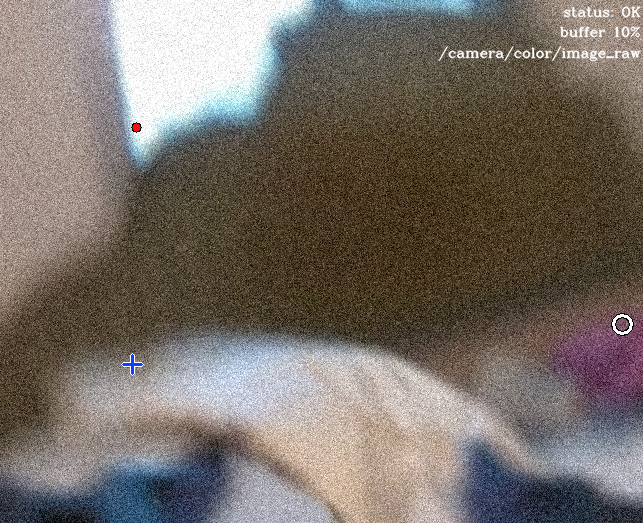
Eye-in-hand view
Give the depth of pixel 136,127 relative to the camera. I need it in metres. Its depth is about 1.106 meters.
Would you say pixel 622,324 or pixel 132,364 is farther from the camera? Pixel 132,364 is further.
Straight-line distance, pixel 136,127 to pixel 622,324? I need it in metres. Close to 0.942 meters.
